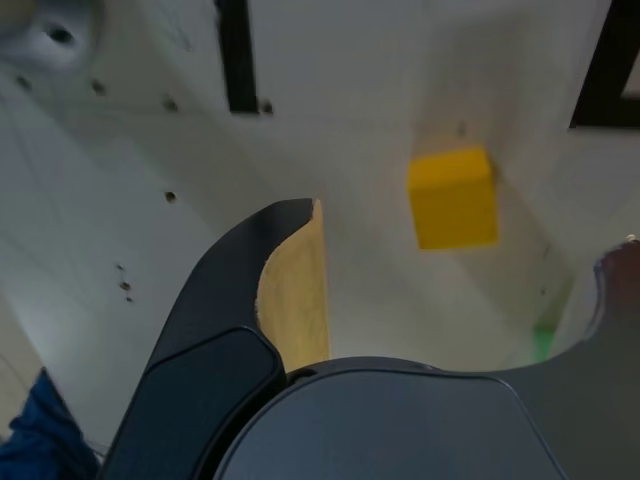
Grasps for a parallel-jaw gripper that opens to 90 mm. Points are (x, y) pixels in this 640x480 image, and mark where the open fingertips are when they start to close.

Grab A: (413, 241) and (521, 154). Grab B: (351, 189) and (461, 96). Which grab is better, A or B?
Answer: A

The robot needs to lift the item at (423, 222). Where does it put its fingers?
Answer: [[396, 199], [511, 182]]

